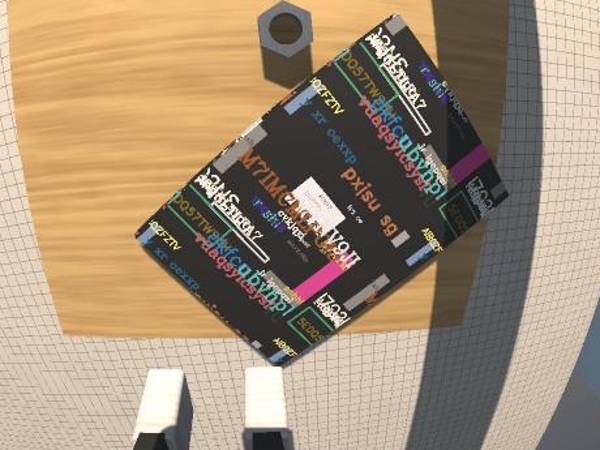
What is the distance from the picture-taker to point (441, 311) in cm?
26.9

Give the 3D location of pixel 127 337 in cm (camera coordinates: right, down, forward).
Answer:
(-11.8, 7.6, 24.9)

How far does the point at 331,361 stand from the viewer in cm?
27.5

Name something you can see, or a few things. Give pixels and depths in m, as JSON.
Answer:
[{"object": "nut", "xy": [286, 12], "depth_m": 0.177}, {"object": "book", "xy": [329, 196], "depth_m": 0.218}]

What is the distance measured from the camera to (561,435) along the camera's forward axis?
160.2 cm

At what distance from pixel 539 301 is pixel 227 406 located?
0.260m

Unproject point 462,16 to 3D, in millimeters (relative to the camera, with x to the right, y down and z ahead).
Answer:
(94, -120, 197)

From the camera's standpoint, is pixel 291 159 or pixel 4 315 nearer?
pixel 291 159

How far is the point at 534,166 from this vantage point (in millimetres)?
236

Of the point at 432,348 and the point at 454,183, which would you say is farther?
the point at 432,348

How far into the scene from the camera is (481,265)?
0.850 feet

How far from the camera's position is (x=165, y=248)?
0.219 m

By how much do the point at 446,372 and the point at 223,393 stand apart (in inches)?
6.95

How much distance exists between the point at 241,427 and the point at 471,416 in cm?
21.1

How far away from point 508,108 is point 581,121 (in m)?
0.067

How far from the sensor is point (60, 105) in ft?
0.623

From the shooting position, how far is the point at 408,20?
0.196 meters
